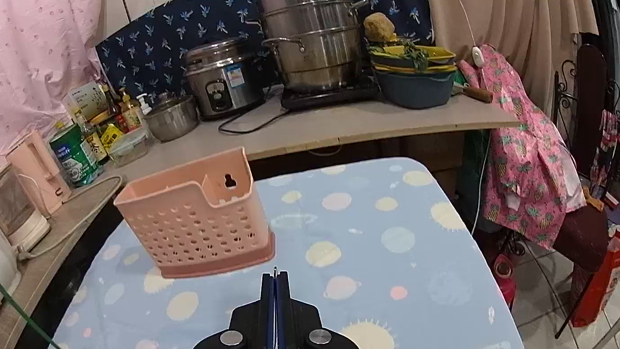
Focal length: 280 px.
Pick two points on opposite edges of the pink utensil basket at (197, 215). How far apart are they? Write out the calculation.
True size ≈ 15.8 cm
Edge pixels: (176, 166), (212, 273)
Size in pixels = √((212 - 176)² + (273 - 166)²) = 113 px
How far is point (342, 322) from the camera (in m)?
0.27
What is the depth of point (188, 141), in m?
0.80
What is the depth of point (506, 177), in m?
0.57
